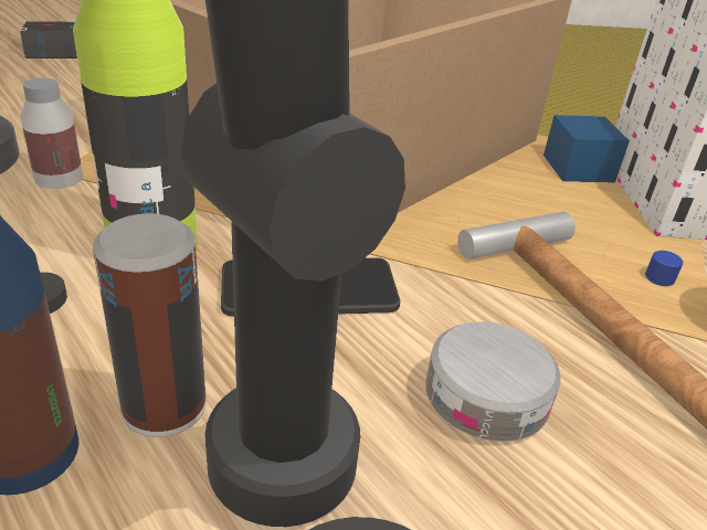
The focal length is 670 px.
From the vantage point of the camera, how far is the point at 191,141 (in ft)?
0.937

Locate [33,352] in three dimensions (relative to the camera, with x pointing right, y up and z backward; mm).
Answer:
(-161, -44, -333)

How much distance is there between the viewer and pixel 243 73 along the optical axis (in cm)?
23.8

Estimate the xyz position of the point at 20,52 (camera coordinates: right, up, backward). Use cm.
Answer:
(-47.7, 30.5, -94.9)

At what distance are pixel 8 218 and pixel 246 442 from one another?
37.2cm

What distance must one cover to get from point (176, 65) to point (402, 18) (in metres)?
0.478

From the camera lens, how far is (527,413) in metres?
0.416

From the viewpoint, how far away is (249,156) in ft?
0.844

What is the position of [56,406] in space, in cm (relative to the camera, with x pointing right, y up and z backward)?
(-16.3, -7.8, -36.3)

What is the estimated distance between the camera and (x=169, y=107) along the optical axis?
48.6cm

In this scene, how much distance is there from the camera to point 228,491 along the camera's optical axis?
362 millimetres

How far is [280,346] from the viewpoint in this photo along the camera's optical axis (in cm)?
31.4

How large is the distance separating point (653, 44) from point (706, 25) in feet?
0.316

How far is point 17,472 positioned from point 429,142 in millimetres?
445

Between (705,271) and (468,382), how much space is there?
31.9cm

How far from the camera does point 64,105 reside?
62.0cm

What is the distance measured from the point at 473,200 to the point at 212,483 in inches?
16.49

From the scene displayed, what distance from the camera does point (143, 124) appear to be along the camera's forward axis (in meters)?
0.480
